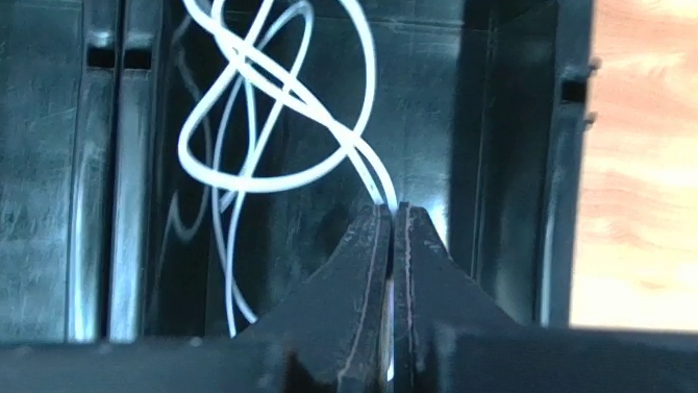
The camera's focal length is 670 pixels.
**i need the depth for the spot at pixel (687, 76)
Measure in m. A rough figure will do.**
0.25 metres

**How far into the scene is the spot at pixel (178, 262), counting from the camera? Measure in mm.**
211 millimetres

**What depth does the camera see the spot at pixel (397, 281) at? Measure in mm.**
101 millimetres

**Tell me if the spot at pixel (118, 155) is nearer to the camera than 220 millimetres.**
Yes

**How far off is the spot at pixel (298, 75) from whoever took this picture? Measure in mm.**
245 millimetres

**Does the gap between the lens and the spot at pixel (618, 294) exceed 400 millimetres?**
No

